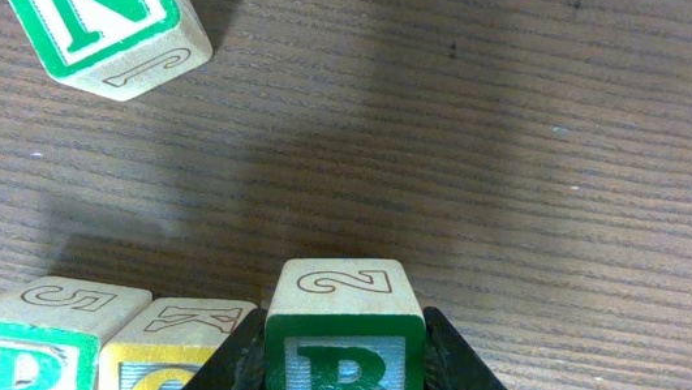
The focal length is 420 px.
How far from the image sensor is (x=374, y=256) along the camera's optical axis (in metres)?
0.121

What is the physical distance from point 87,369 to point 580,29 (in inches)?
5.95

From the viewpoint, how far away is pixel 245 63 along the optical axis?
0.114 meters

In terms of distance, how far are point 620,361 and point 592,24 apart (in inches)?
3.96

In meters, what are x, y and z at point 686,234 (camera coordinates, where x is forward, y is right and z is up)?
(0.129, 0.102, -0.012)

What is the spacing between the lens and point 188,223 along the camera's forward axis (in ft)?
0.381

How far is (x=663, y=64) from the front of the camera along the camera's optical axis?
12.4 centimetres

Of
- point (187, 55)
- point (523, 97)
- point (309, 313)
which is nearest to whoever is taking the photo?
point (309, 313)

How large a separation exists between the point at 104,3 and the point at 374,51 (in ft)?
0.216

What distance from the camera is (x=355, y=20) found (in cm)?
11.5

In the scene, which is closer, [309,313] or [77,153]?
[309,313]

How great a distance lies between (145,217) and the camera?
11.5cm

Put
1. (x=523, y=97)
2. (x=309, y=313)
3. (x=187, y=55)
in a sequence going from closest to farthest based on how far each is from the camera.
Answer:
(x=309, y=313) < (x=187, y=55) < (x=523, y=97)

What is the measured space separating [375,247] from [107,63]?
80 millimetres

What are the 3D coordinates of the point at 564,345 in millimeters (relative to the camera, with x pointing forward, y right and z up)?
(128, 65, -45)

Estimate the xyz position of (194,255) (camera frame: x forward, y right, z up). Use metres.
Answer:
(0.117, -0.042, -0.017)

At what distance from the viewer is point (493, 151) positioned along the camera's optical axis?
0.122 m

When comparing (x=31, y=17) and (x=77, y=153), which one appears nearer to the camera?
(x=31, y=17)

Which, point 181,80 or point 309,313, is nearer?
point 309,313

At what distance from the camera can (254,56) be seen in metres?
0.114

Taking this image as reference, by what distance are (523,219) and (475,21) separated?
0.058m

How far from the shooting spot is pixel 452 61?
11.9 cm
